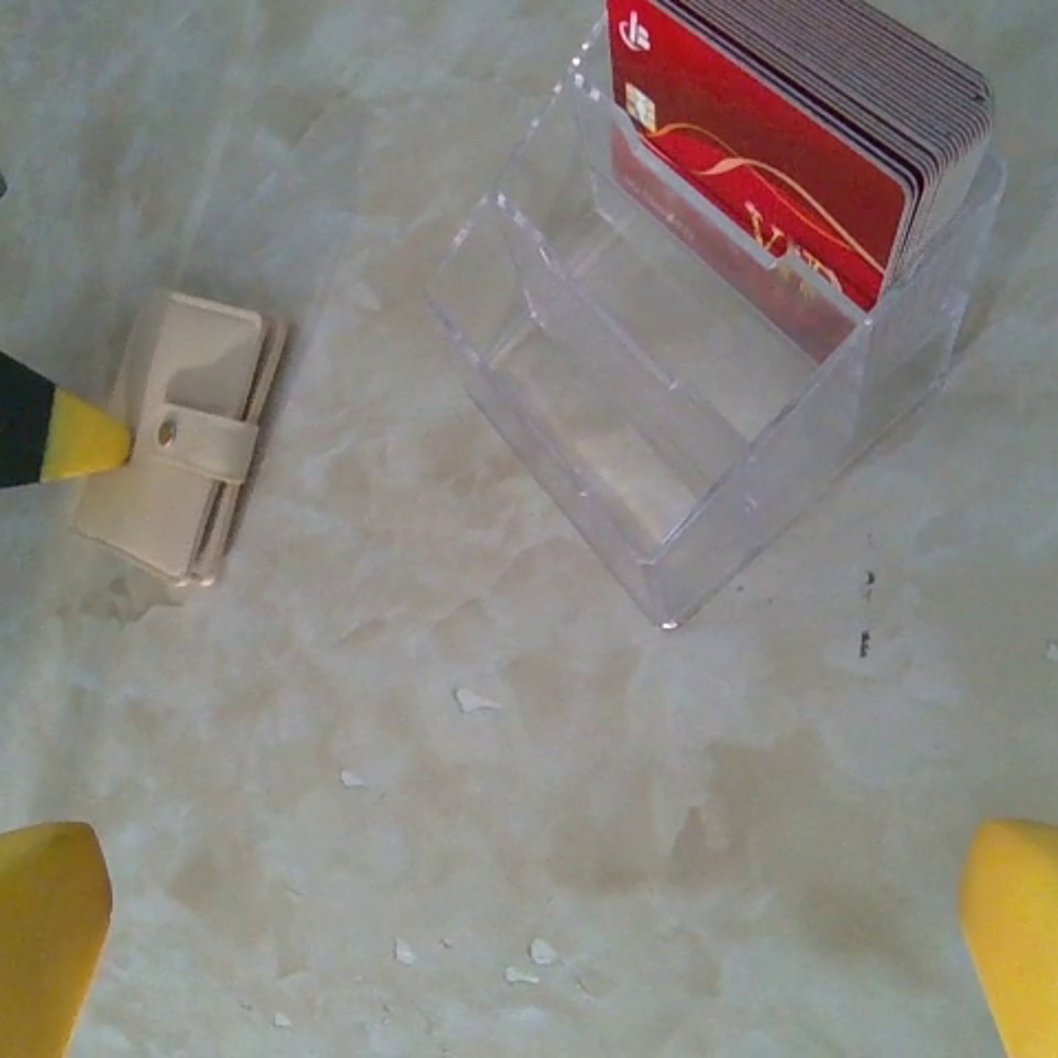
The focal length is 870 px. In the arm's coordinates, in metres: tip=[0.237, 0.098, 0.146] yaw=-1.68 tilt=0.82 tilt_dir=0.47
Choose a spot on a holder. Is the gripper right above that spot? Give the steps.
Holder: at (677, 375)
Going straight down, the gripper lands at: (817, 784)
Offset right in the image: about -0.029 m
Offset up in the image: about 0.110 m
Image right, in the arm's axes = (cos(yaw), sin(yaw)) = (cos(-1.68), sin(-1.68)) = (-0.109, -0.994)
Image up, in the arm's axes = (-sin(yaw), cos(yaw)) = (0.994, -0.109)
Move = offset right * image right + offset up * image up = -0.029 * (-0.109, -0.994) + 0.110 * (0.994, -0.109) = (0.113, 0.017) m
New position = tip + move = (0.237, 0.098) + (0.113, 0.017) = (0.350, 0.115) m
Length of the move = sqrt(0.113^2 + 0.017^2) = 0.114 m
Lined up (within 0.02 m)? 0.114 >= 0.02, so no
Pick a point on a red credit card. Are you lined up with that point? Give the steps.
Red credit card: at (757, 144)
Going straight down, the gripper lands at: (817, 784)
Offset right in the image: about 0.013 m (measured parallel to the ground, though from here the point appears left of the landing spot)
Offset up in the image: about 0.125 m
Image right, in the arm's axes = (cos(yaw), sin(yaw)) = (cos(-1.68), sin(-1.68)) = (-0.109, -0.994)
Image up, in the arm's axes = (-sin(yaw), cos(yaw)) = (0.994, -0.109)
Move = offset right * image right + offset up * image up = 0.013 * (-0.109, -0.994) + 0.125 * (0.994, -0.109) = (0.123, -0.027) m
New position = tip + move = (0.237, 0.098) + (0.123, -0.027) = (0.360, 0.071) m
Length of the move = sqrt(0.123^2 + (-0.027)^2) = 0.126 m
Lined up (within 0.02 m)? 0.126 >= 0.02, so no
